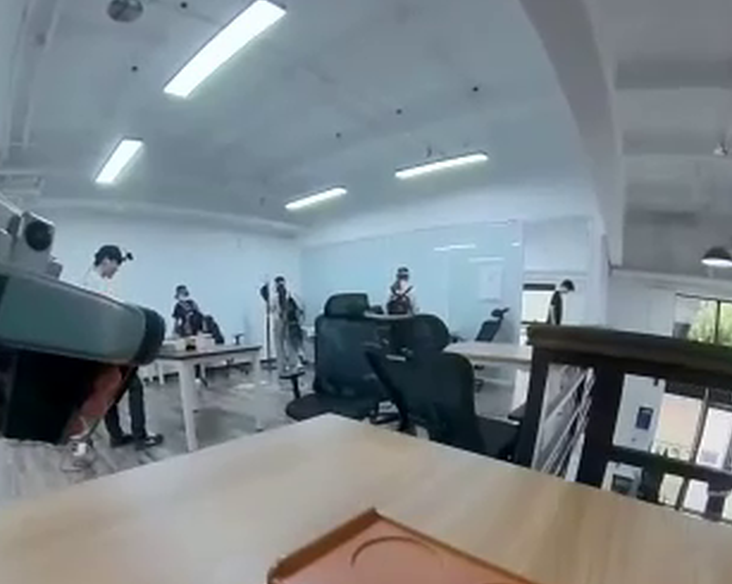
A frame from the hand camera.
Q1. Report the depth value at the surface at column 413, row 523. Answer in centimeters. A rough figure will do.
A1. I'd estimate 42 cm.

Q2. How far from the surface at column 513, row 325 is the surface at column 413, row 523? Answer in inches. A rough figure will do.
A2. Close to 207 in.

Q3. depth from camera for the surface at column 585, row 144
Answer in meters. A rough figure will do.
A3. The surface at column 585, row 144 sits about 2.33 m away.

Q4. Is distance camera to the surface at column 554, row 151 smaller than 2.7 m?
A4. Nope

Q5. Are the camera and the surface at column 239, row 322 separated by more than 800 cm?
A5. Nope

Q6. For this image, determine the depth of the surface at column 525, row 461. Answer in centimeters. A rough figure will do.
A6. 76 cm from the camera.

